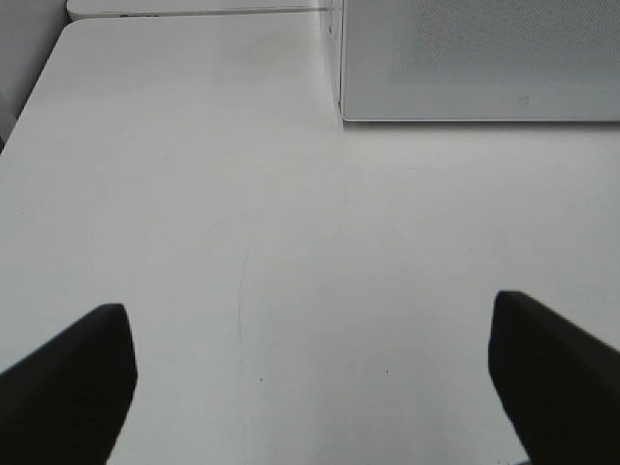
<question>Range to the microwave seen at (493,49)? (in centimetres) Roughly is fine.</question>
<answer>About 46 centimetres</answer>
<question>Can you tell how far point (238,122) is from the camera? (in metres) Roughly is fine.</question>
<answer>About 0.55 metres</answer>
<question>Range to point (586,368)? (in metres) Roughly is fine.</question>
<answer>About 0.09 metres</answer>
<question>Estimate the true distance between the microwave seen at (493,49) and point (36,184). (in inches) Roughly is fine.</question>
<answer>About 17 inches</answer>
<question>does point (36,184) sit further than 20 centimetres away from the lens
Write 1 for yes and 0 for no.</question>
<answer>1</answer>
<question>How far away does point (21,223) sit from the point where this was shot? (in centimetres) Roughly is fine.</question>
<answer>About 47 centimetres</answer>
